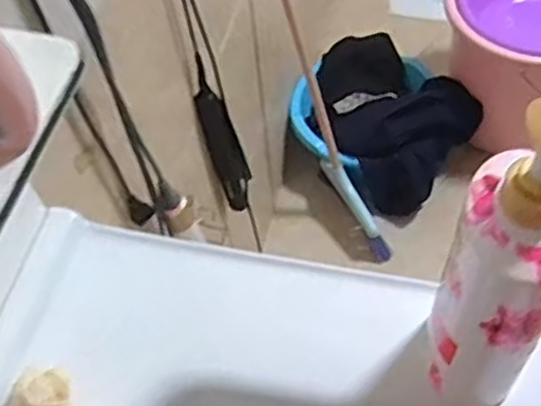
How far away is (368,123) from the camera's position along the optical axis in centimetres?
152.8

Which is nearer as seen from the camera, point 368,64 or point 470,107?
point 470,107

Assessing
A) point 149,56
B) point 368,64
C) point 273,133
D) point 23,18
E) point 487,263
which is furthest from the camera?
point 368,64

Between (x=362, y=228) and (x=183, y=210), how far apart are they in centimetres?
75.2

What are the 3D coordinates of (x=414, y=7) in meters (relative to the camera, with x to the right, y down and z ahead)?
(0.460, -0.616, 2.190)

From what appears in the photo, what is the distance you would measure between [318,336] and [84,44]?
0.324m

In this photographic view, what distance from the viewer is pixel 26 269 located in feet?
1.986

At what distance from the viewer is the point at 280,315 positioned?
598mm

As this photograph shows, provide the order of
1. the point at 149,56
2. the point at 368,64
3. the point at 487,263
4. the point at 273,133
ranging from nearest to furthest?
the point at 487,263, the point at 149,56, the point at 273,133, the point at 368,64

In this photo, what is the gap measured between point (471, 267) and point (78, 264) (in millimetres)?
365

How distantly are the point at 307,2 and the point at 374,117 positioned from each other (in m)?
0.718

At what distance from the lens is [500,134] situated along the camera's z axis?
1508mm

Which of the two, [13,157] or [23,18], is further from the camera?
[23,18]

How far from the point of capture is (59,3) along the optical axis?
599 mm

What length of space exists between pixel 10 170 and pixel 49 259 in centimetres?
24.9

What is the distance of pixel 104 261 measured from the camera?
24.32 inches

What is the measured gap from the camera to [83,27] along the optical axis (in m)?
0.620

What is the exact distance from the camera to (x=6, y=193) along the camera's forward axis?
378mm

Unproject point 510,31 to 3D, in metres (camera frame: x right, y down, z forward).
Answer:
(0.537, -0.382, 1.518)

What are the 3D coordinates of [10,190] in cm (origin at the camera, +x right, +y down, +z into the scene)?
(-13.5, -0.6, 37.9)

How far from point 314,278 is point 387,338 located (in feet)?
0.268

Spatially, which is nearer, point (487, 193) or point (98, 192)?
point (487, 193)

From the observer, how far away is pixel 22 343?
58.4 centimetres
